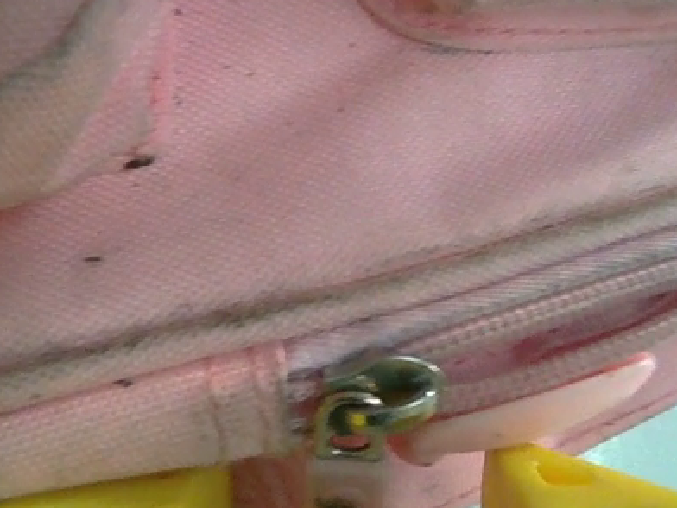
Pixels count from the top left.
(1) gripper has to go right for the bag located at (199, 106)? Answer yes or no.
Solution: no
